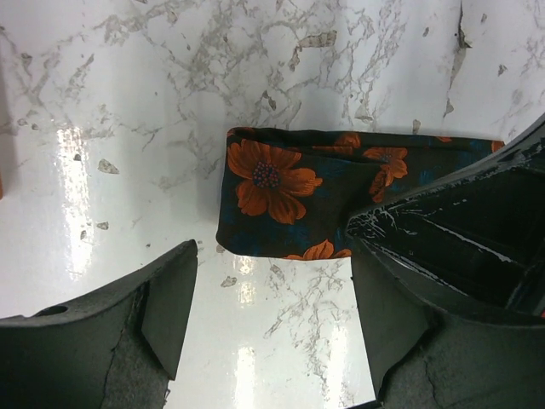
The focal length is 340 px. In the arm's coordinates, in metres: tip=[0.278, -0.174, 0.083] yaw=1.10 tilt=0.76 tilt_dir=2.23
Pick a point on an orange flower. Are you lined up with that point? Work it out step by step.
Orange flower: pixel (269, 187)
Going straight down, the gripper lands at: (253, 230)
Gap right in the image ≈ 0.008 m
Gap up in the image ≈ 0.022 m
Image right, in the arm's axes = (cos(yaw), sin(yaw)) = (cos(1.10), sin(1.10)) = (0.454, 0.891)
Image up, in the arm's axes = (-sin(yaw), cos(yaw)) = (-0.891, 0.454)
Move = gap right × image right + gap up × image up = 0.008 × (0.454, 0.891) + 0.022 × (-0.891, 0.454) = (-0.016, 0.017) m
Target = tip + move = (0.278, -0.174) + (-0.016, 0.017) = (0.262, -0.157) m
Distance to move = √((-0.016)² + 0.017²) = 0.023 m
Lined up (within 0.02 m)? 0.023 ≥ 0.02, so no
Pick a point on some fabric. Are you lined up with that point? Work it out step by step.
Fabric: pixel (294, 185)
Going straight down, the gripper lands at: (253, 230)
Gap right in the image ≈ 0.018 m
Gap up in the image ≈ 0.024 m
Image right, in the arm's axes = (cos(yaw), sin(yaw)) = (cos(1.10), sin(1.10)) = (0.454, 0.891)
Image up, in the arm's axes = (-sin(yaw), cos(yaw)) = (-0.891, 0.454)
Move = gap right × image right + gap up × image up = 0.018 × (0.454, 0.891) + 0.024 × (-0.891, 0.454) = (-0.013, 0.027) m
Target = tip + move = (0.278, -0.174) + (-0.013, 0.027) = (0.265, -0.147) m
Distance to move = √((-0.013)² + 0.027²) = 0.030 m
Lined up (within 0.02 m)? 0.030 ≥ 0.02, so no
